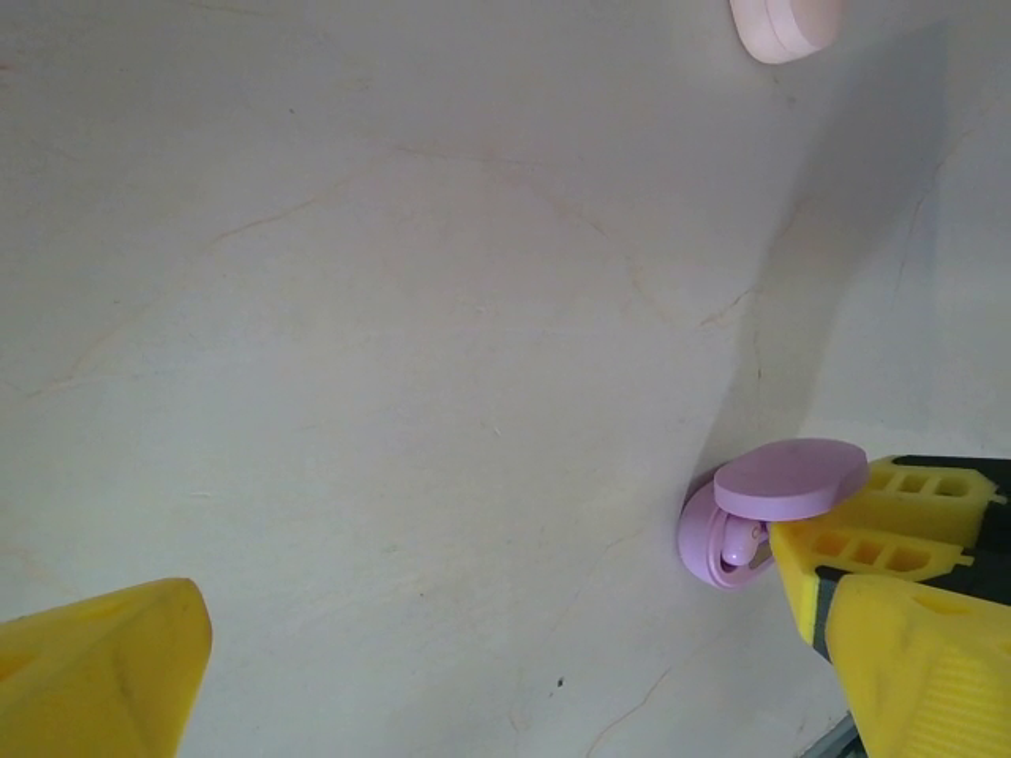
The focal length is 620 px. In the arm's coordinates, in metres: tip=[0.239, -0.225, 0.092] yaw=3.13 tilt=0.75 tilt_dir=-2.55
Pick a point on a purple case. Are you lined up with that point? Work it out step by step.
Purple case: at (706, 545)
Where the gripper would land if lowered vertically: (329, 506)
Gap right in the image ≈ 0.129 m
Gap up in the image ≈ -0.032 m
Image right, in the arm's axes = (cos(yaw), sin(yaw)) = (cos(3.13), sin(3.13)) = (-1.000, 0.012)
Image up, in the arm's axes = (-sin(yaw), cos(yaw)) = (-0.012, -1.000)
Move = gap right × image right + gap up × image up = 0.129 × (-1.000, 0.012) + (-0.032) × (-0.012, -1.000) = (-0.129, 0.034) m
New position = tip + move = (0.239, -0.225) + (-0.129, 0.034) = (0.110, -0.191) m
Distance to move = √((-0.129)² + 0.034²) = 0.133 m
Lined up (within 0.02 m)? 0.133 ≥ 0.02, so no
